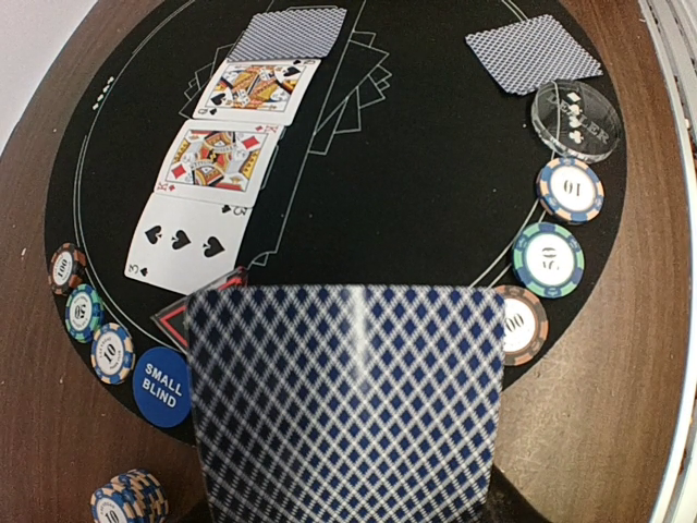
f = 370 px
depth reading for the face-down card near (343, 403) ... 2.4 inches
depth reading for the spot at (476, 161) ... 7.7 inches
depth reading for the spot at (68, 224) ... 9.4 inches
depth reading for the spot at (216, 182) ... 8.6 inches
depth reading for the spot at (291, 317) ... 2.4 inches
